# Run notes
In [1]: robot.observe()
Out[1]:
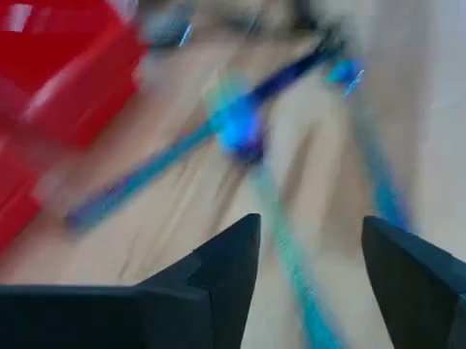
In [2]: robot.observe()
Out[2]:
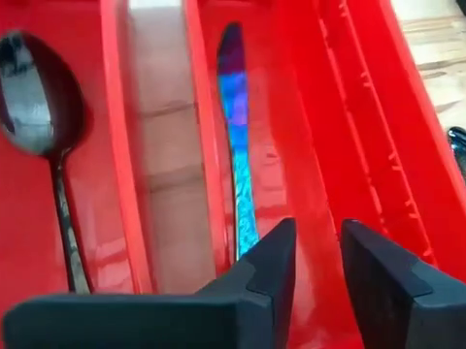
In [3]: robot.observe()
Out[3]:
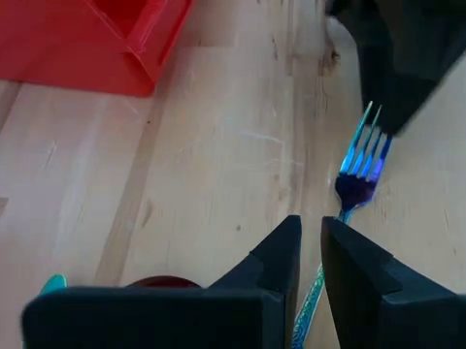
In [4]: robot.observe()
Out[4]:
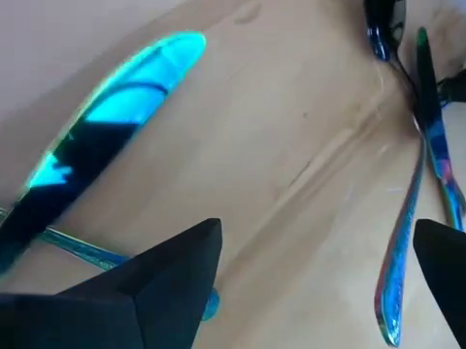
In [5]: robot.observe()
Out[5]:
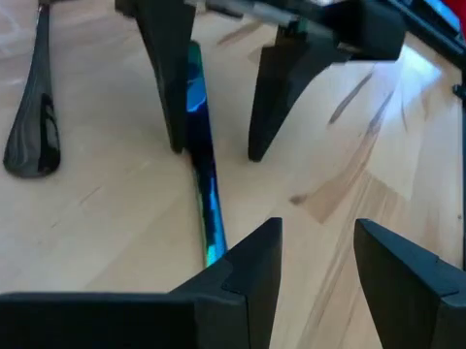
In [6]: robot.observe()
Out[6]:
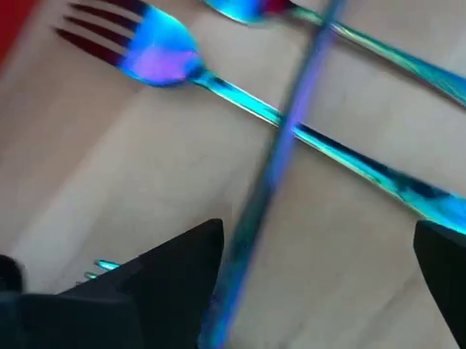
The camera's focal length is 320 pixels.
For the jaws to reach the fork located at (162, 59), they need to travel 5.5 centimetres to the left, 5.7 centimetres up and 2.9 centimetres forward.
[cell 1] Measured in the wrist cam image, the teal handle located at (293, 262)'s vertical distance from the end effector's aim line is 3.8 centimetres down.
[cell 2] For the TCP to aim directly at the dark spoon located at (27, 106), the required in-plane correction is 14.0 centimetres to the left and 3.5 centimetres up.
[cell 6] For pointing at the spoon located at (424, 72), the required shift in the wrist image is up.
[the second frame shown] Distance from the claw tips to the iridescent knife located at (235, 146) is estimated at 11.2 centimetres.
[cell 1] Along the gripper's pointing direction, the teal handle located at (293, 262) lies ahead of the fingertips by 3.6 centimetres.
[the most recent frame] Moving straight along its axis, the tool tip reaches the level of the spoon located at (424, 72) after 3.4 centimetres.
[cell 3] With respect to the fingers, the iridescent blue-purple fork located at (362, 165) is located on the right.
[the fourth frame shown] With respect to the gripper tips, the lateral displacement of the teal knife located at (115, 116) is 7.6 centimetres to the left.
